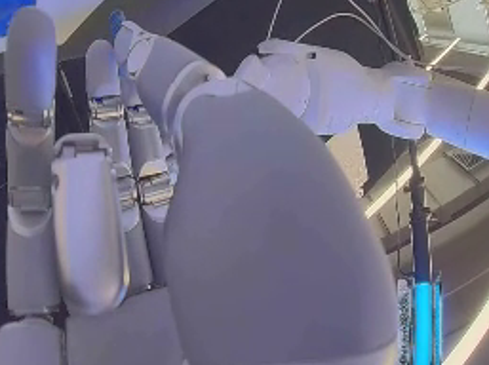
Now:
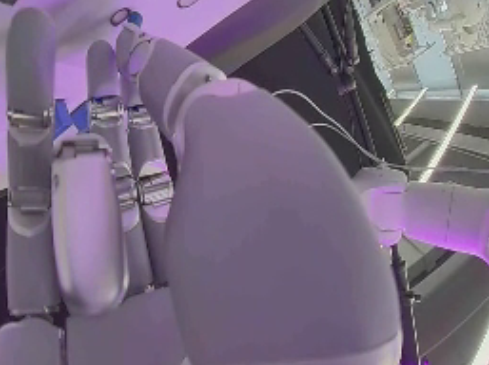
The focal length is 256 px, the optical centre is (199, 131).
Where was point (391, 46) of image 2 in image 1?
out of view
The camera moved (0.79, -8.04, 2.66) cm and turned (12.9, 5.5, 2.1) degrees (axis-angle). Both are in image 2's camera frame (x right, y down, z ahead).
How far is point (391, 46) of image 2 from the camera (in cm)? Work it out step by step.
Same point in image 1: out of view, so can't triangulate
Depth by eye ≈ 293.9 cm
